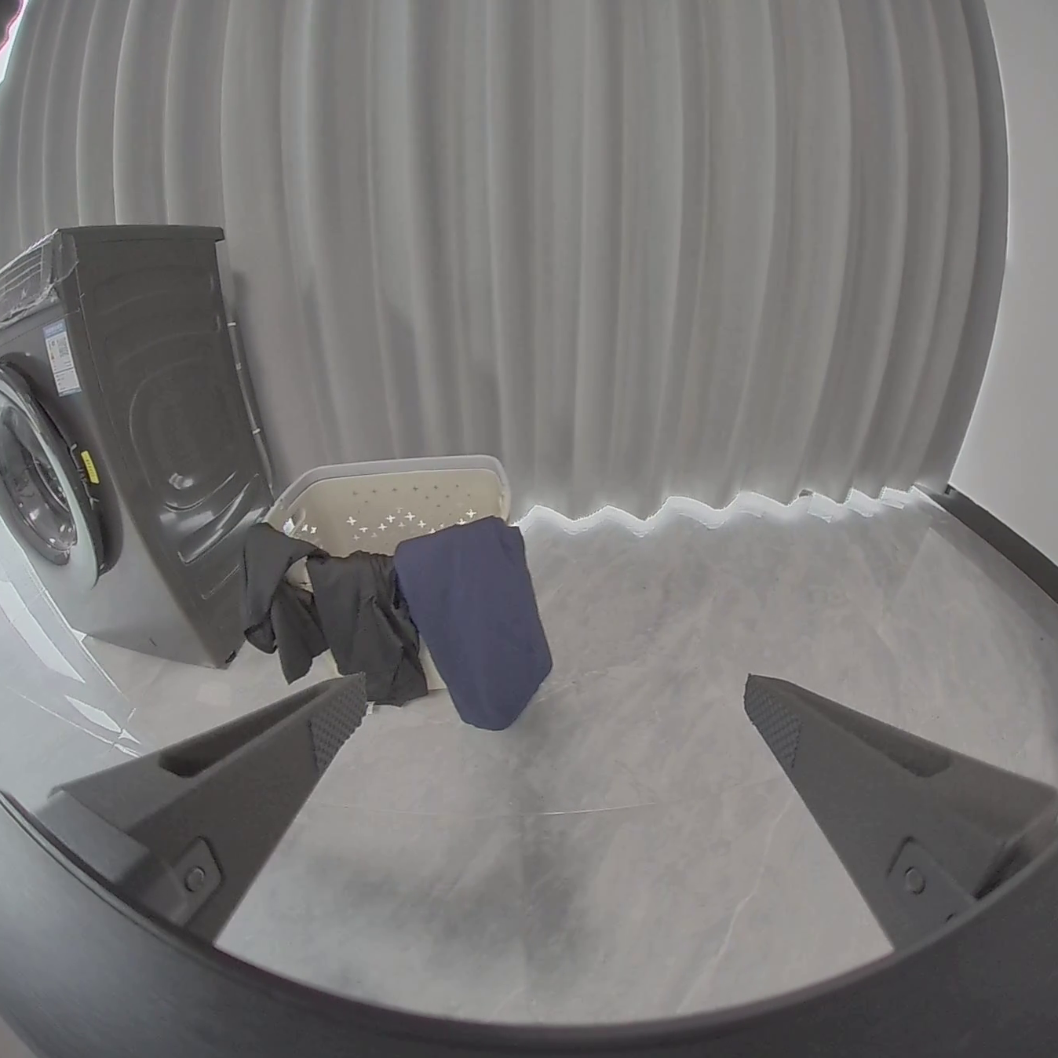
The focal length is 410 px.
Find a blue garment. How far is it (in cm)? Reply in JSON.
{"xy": [462, 578], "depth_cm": 52.0}
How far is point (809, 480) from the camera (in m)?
1.192
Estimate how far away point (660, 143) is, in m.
0.731
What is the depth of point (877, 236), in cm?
81.4
